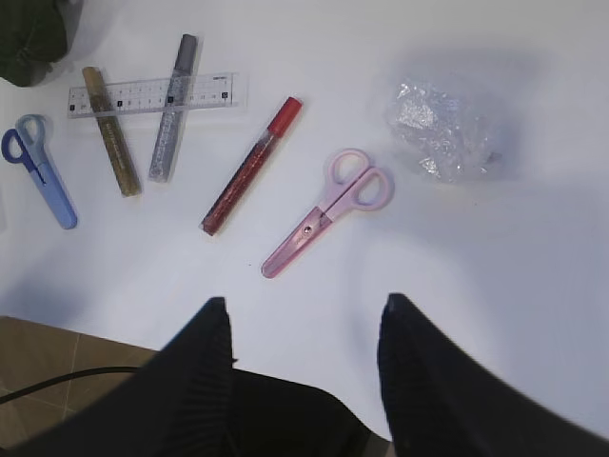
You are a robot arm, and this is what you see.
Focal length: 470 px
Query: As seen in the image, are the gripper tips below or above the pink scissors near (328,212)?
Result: Below.
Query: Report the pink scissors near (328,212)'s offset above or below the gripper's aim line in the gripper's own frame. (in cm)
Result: Down 7.7 cm.
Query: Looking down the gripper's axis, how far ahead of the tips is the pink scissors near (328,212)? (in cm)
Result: 22.6 cm.
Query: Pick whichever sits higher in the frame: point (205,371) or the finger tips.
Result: The finger tips.
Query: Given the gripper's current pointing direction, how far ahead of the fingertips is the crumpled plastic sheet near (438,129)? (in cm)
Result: 21.0 cm.
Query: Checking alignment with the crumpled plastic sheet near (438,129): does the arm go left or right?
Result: Right.
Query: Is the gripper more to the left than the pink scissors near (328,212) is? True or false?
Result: True.
